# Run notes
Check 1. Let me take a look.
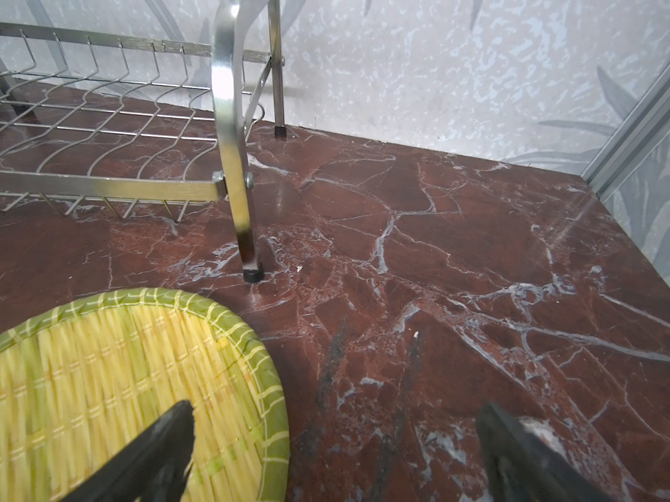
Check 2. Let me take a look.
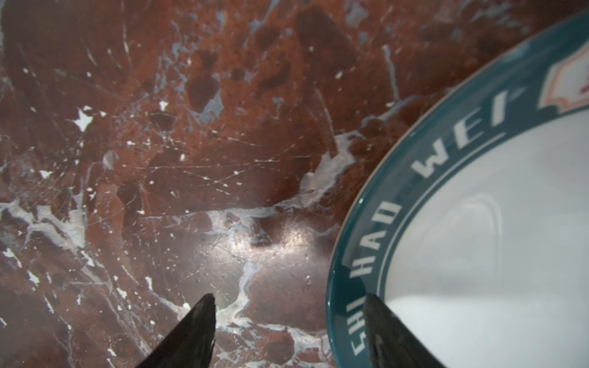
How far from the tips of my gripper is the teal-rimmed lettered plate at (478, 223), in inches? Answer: About 3.4 inches.
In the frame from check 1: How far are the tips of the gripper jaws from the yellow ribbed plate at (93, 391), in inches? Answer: About 5.8 inches straight-line.
